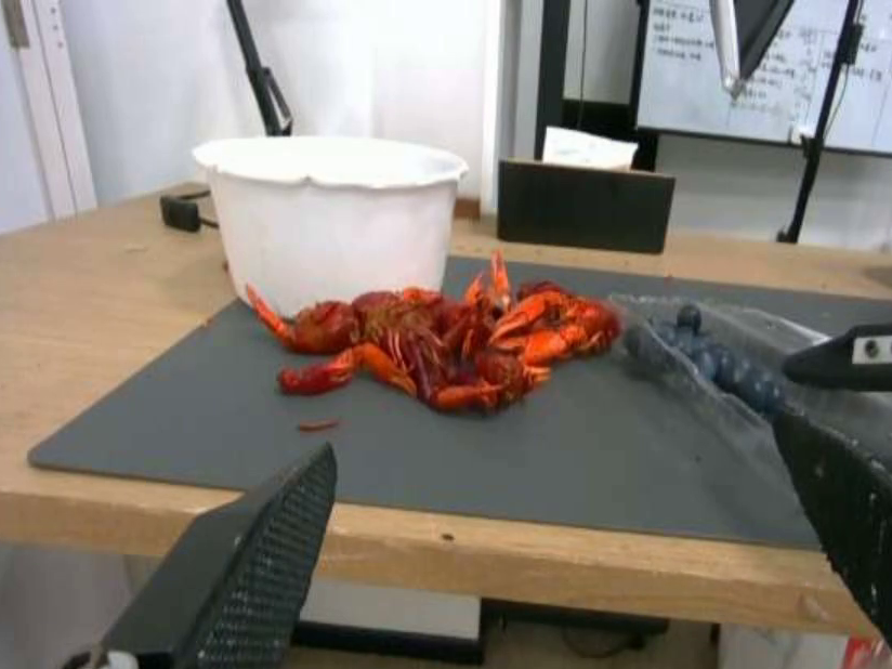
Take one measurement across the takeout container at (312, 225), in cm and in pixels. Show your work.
Actual span ≈ 18.5 cm
Edge pixels: (219, 228), (450, 223)
Apparent span = √((450 - 219)² + (228 - 223)²) = 231 px
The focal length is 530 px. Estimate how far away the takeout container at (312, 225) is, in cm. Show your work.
Distance = focal length × actual span / apparent span = 530 × 18.5 / 231 = 42.4 cm
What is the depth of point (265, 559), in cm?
8.7
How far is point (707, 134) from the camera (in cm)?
247.7
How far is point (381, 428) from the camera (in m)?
0.316
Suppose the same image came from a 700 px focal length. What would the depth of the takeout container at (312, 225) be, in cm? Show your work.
Distance = focal length × actual span / apparent span = 700 × 18.5 / 231 = 56.1 cm
